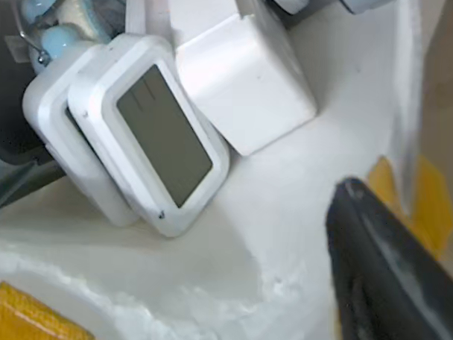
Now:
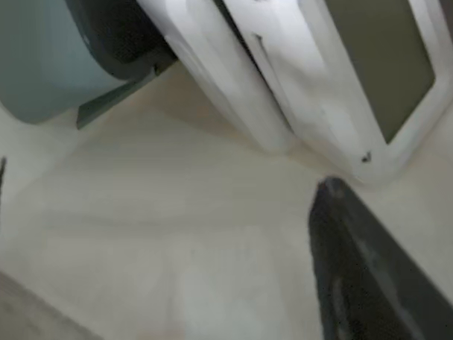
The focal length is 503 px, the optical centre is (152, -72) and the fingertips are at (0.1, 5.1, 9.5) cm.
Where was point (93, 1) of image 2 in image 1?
out of view
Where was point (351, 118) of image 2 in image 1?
[147, 190]
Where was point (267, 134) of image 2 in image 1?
[109, 204]
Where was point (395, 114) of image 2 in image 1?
[185, 188]
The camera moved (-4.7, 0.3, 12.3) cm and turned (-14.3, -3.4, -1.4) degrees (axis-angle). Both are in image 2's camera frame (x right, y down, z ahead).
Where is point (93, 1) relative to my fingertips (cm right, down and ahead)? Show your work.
Match in image 1: out of view, so can't triangulate
Estimated depth: about 16.8 cm
Right of the camera = (x - centre x) * depth / focal length = (93 - 152) * 16.8 / 503 = -2.0 cm
Down from the camera = (y - centre y) * depth / focal length = (1 - (-72)) * 16.8 / 503 = 2.4 cm
Offset = (right, down, depth) - fingertips = (-2.0, 2.4, 16.8) - (0.1, 5.1, 9.5) = (-2.1, -2.7, 7.3) cm
Would closing now pinch that exact spot? no
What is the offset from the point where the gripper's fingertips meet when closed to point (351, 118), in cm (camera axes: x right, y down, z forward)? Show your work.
Match in image 1: (147, 190)
Lens distortion: small
Corrected for the turn = (147, 190) rotated by (14.3, 3.4, 1.4) degrees = (172, 46)
Parallax in x = 172 - 351 = -179 px
Pixels from centre = 172 - 152 = 20 px
Depth = (focal length * move right - pixels from centre * move ahead) / parallax = (503 * (-4.7) - 20 * 12.3) / (-179) = (-2364.1 - 246) / (-179) = -2610.1 / (-179) = 14.6 cm
Right of the camera: about 5.8 cm
Down from the camera: about 5.2 cm
Offset = (right, down, depth) - fingertips = (5.8, 5.2, 14.6) - (0.1, 5.1, 9.5) = (5.7, 0.1, 5.1) cm
Would closing now pinch that exact spot? no
